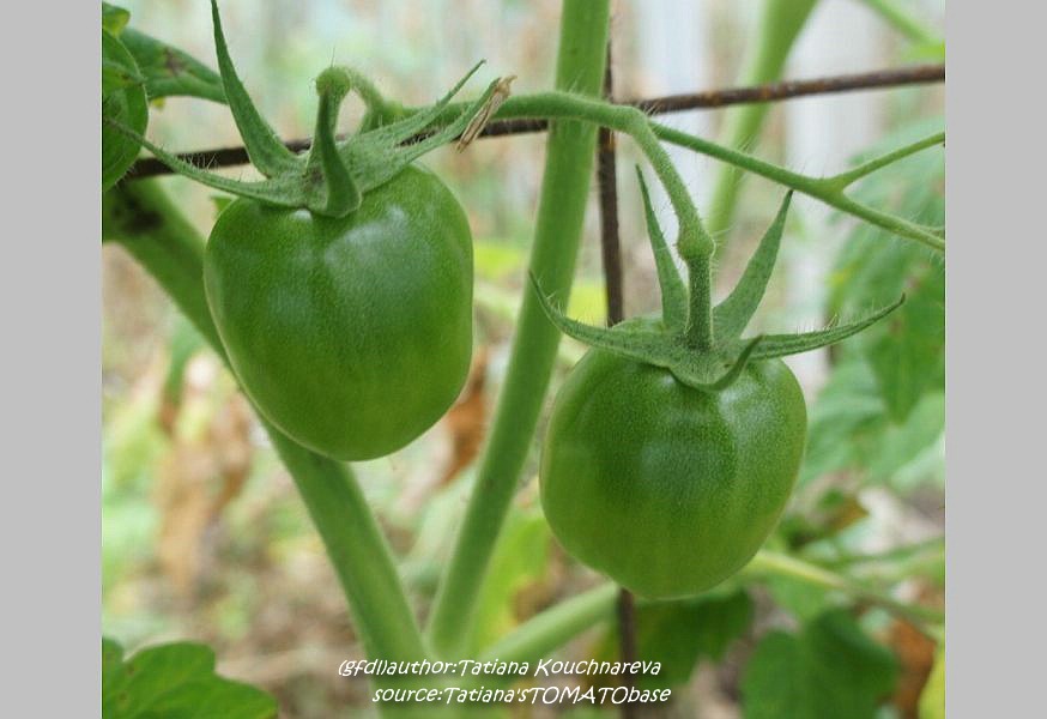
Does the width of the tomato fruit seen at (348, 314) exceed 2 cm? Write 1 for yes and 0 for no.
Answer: 1
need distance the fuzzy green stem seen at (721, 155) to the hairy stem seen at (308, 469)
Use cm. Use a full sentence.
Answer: The distance from the fuzzy green stem seen at (721, 155) to the hairy stem seen at (308, 469) is 11.9 cm.
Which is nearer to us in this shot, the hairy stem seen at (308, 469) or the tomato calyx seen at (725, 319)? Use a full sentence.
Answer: Between the hairy stem seen at (308, 469) and the tomato calyx seen at (725, 319), the lens is nearest to the tomato calyx.
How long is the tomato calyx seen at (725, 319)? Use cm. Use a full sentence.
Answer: The longest visible dimension of the tomato calyx seen at (725, 319) is 6.5 cm.
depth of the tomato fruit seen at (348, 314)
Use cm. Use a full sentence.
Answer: The estimated depth of the tomato fruit seen at (348, 314) from the camera is 28.5 cm.
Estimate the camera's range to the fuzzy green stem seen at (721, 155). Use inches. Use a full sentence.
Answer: The fuzzy green stem seen at (721, 155) is at a depth of 12.1 in.
